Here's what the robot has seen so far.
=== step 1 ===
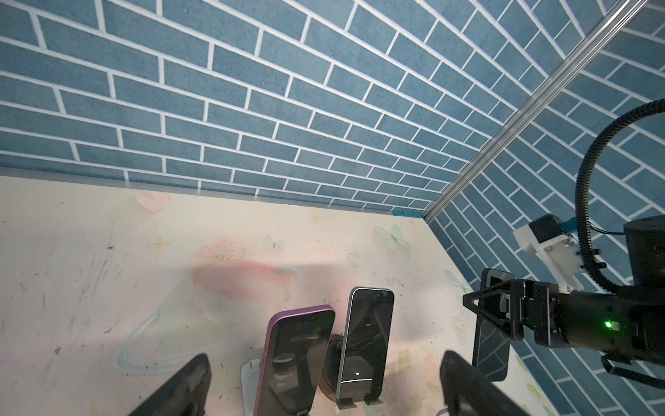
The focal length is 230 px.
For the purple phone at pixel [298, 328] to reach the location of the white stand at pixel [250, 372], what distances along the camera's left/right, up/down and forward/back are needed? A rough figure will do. 77mm to the left / 96mm down / 96mm forward
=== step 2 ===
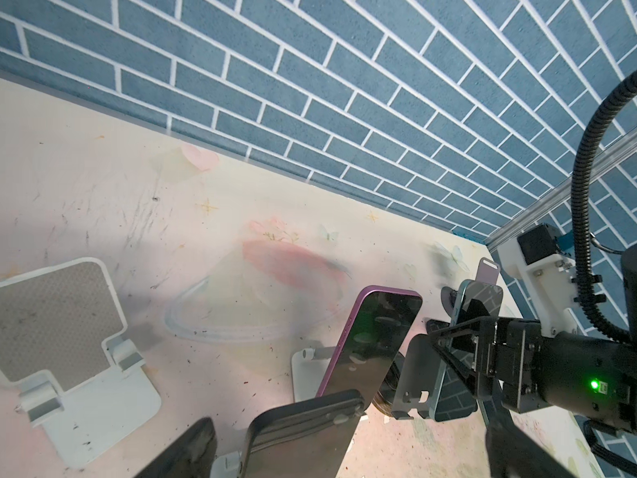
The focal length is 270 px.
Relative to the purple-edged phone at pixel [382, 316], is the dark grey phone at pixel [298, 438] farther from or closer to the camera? Closer
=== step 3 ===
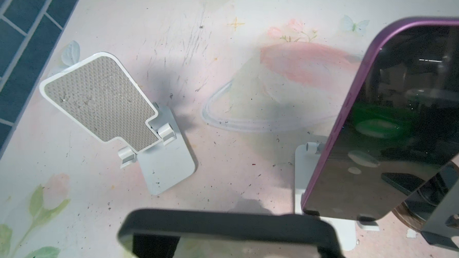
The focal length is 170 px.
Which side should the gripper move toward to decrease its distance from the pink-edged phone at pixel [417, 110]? Right
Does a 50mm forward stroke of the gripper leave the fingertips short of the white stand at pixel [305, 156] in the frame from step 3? Yes
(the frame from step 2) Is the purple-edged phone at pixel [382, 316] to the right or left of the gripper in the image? Right
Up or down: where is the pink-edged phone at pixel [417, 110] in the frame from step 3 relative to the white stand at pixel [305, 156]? Up
